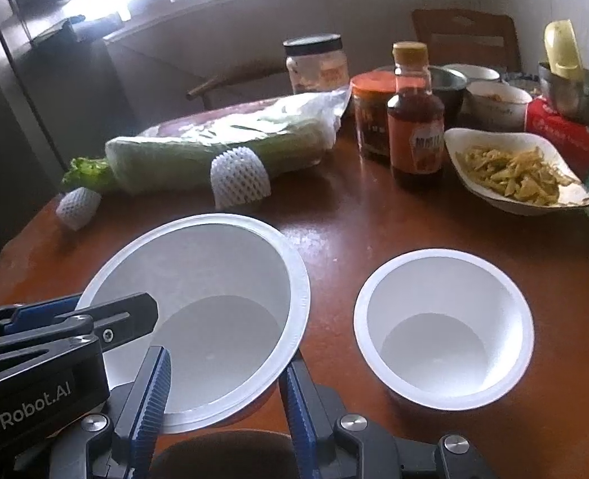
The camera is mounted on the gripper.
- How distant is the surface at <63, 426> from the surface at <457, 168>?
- 14.6in
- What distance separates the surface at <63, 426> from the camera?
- 2.4in
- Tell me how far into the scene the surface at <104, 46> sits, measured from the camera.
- 42.3in
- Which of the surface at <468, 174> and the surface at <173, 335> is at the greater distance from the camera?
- the surface at <468, 174>
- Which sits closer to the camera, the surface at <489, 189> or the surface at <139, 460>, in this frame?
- the surface at <139, 460>
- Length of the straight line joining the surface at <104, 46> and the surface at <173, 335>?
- 54.8in
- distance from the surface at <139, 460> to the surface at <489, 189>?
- 14.3in
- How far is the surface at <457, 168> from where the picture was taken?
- 13.0in
